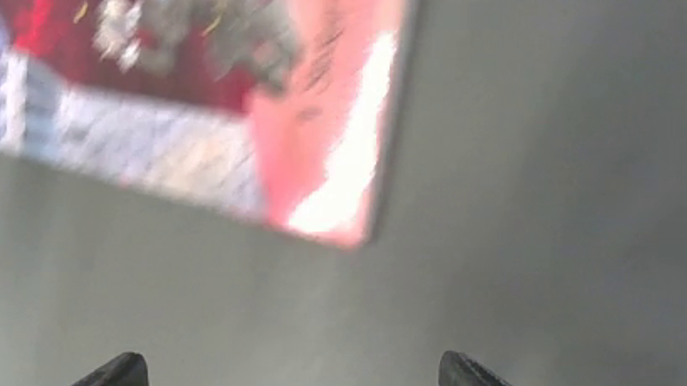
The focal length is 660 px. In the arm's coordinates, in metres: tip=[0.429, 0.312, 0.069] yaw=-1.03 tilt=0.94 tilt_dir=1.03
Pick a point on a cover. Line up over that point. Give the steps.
Cover: at (180, 32)
Where the gripper would land: (383, 337)
Gap right in the picture ≈ -0.071 m
Gap up in the picture ≈ 0.094 m
Picture right, in the arm's axes = (cos(yaw), sin(yaw)) = (cos(-1.03), sin(-1.03)) = (0.515, -0.857)
Picture up, in the arm's axes = (-sin(yaw), cos(yaw)) = (0.857, 0.515)
Move = gap right × picture right + gap up × picture up = -0.071 × (0.515, -0.857) + 0.094 × (0.857, 0.515) = (0.044, 0.109) m
Target = tip + move = (0.429, 0.312) + (0.044, 0.109) = (0.473, 0.421) m
Distance to move = √(0.044² + 0.109²) = 0.118 m
Lined up before moving (within 0.02 m)? 0.118 ≥ 0.02, so no
